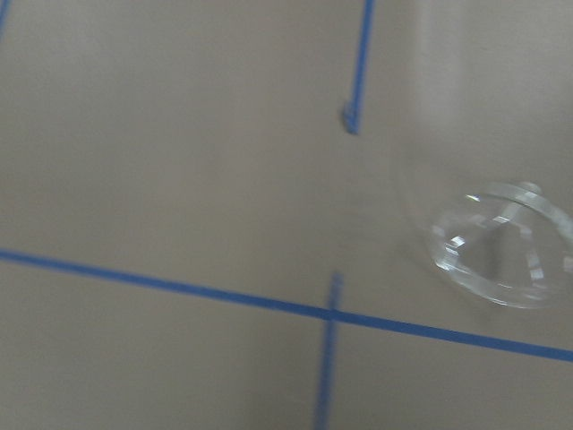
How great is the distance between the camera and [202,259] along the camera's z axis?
0.394 metres

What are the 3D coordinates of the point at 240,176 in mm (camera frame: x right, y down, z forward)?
(-45, -40, 405)

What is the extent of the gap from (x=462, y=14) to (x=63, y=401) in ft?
1.759

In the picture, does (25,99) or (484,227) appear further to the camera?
(25,99)

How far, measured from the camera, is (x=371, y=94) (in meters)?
0.409

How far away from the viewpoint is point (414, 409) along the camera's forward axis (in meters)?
0.364

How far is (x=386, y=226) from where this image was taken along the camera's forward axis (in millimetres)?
389

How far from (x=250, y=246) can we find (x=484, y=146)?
0.795 feet

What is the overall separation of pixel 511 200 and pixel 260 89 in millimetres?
262

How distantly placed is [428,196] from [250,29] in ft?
0.808

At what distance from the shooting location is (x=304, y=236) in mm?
392

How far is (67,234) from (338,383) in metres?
0.294

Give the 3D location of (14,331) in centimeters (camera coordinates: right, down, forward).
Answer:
(-26.0, 10.8, 39.6)

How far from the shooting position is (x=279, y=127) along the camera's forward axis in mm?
410

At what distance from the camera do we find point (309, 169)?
402mm

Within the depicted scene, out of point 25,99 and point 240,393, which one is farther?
point 25,99

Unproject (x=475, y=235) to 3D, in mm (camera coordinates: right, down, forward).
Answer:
(174, 16, 383)

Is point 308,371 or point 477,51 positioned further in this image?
point 477,51

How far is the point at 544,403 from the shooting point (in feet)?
1.177

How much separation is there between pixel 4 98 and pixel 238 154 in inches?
10.11

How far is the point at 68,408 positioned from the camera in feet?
1.254
